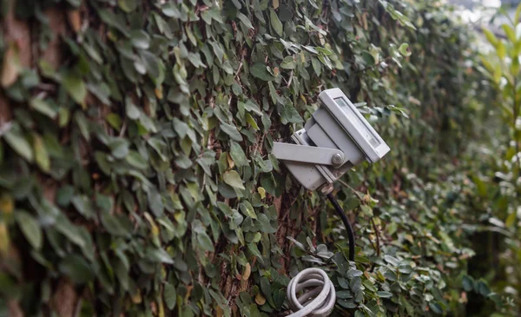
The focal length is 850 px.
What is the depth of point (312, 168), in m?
1.374
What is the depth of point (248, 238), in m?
1.296
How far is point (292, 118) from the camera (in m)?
1.390
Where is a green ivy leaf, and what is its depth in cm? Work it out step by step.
Position in the image: (29, 228)
Endpoints: (18, 210), (41, 247)
Apparent size = √((41 − 18)² + (247 − 210)²) = 44 px
Real size ≈ 4.9 cm
Distance = focal length × real size / apparent size = 850 × 4.9 / 44 = 94.7 cm
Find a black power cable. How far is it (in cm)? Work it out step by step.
Position in the image: (346, 224)
Endpoints: (330, 193), (353, 260)
Apparent size = √((353 − 330)² + (260 − 193)²) = 71 px
Real size ≈ 12.2 cm
Distance = focal length × real size / apparent size = 850 × 12.2 / 71 = 146.1 cm
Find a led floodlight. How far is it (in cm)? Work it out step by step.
Position in the image: (330, 142)
Endpoints: (287, 168), (366, 120)
Apparent size = √((366 − 287)² + (168 − 120)²) = 92 px
Real size ≈ 14.7 cm
Distance = focal length × real size / apparent size = 850 × 14.7 / 92 = 135.8 cm
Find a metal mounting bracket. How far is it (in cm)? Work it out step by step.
Position in the image: (308, 154)
Endpoints: (273, 149), (343, 158)
Apparent size = √((343 − 273)² + (158 − 149)²) = 71 px
Real size ≈ 11.3 cm
Distance = focal length × real size / apparent size = 850 × 11.3 / 71 = 135.3 cm
